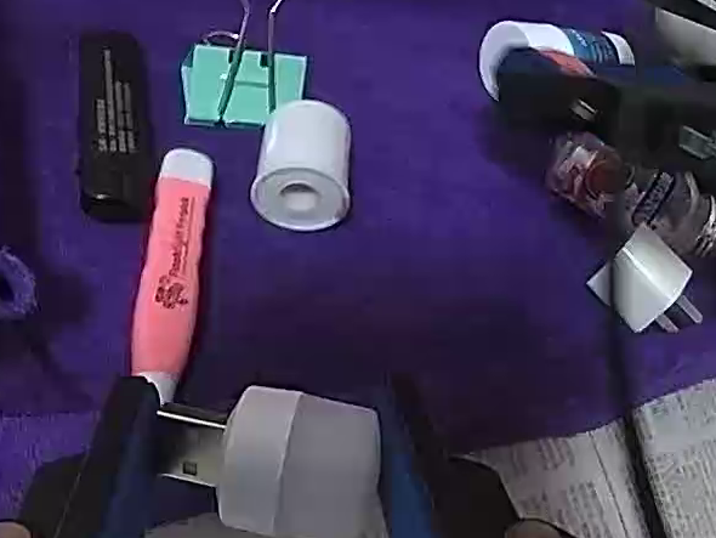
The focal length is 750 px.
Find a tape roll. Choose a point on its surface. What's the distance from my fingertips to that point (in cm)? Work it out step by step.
Where the fingertips would meet: pixel (263, 404), depth ≈ 13.1 cm
Tape roll: pixel (299, 191), depth ≈ 23.3 cm
Ahead = object depth - fingertip depth = 23.3 - 13.1 = 10.2 cm
Right of the fingertips ≈ 1.1 cm
Down from the fingertips ≈ -4.1 cm
Total distance = sqrt(ahead^2 + right^2 + down^2) = sqrt(10.2^2 + 1.1^2 + (-4.1)^2) = 11.0 cm
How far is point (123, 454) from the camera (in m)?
0.097
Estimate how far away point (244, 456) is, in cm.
10.5
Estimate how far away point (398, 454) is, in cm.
10.1
